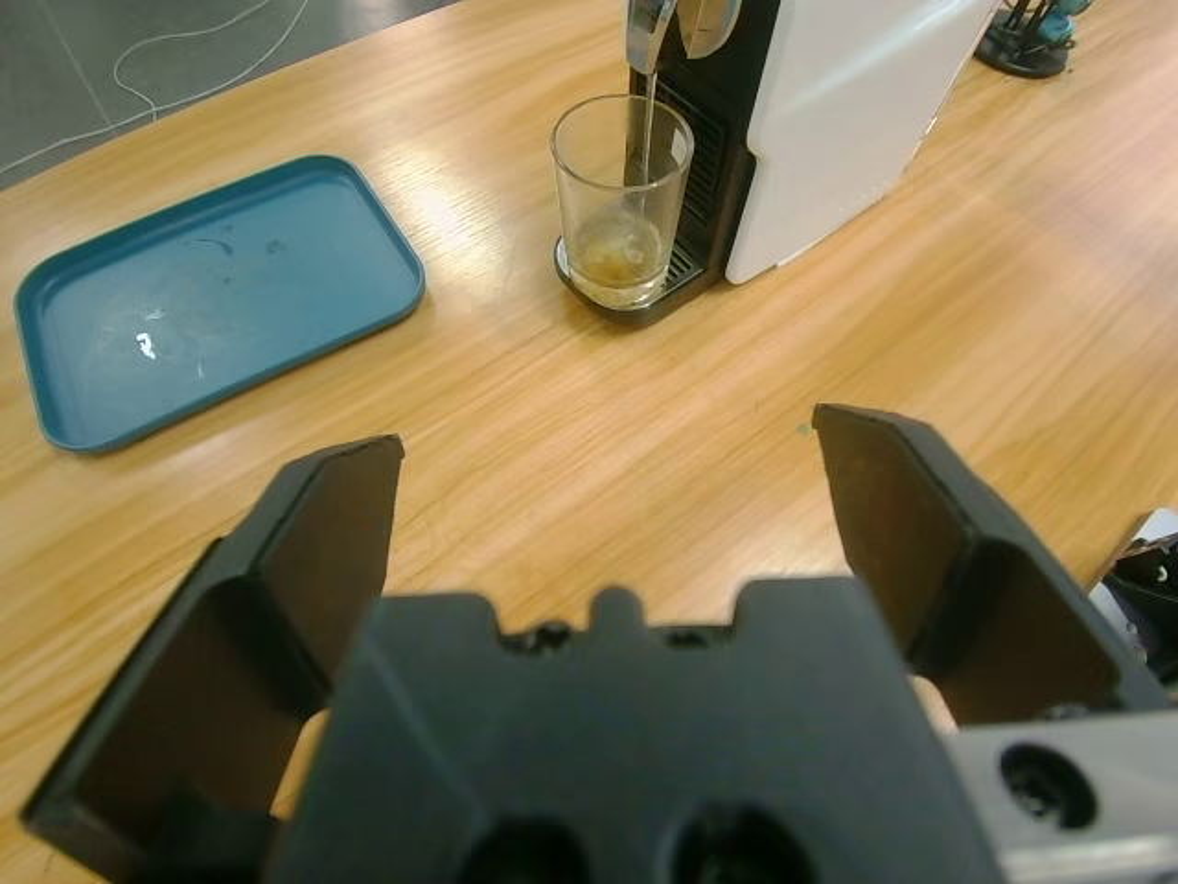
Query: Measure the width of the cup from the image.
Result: 2.5 inches
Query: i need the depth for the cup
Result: 11.9 inches
